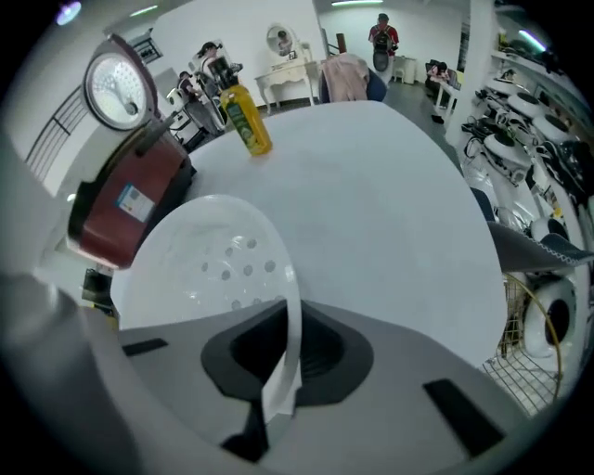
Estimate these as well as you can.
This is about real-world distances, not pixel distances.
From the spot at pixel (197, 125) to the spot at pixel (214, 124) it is 89.4 centimetres.
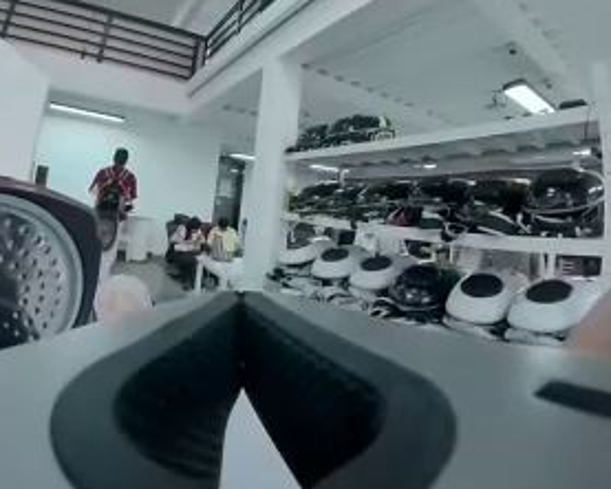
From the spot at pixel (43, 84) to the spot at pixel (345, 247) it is 287.4 centimetres.
